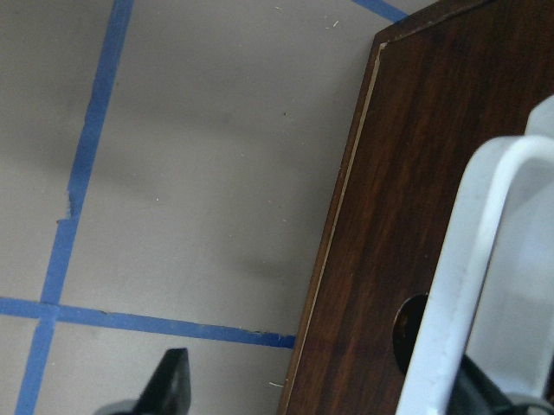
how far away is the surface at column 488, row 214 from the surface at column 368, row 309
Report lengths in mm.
Approximately 117 millimeters.
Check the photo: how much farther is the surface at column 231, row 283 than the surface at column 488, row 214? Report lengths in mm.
Approximately 149 millimeters.
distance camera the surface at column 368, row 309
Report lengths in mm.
Approximately 220 millimeters.
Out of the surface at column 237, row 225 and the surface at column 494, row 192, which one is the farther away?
The surface at column 237, row 225.
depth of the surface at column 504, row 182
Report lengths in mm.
Approximately 117 millimeters.
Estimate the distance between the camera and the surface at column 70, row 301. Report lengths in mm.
Approximately 233 millimeters.
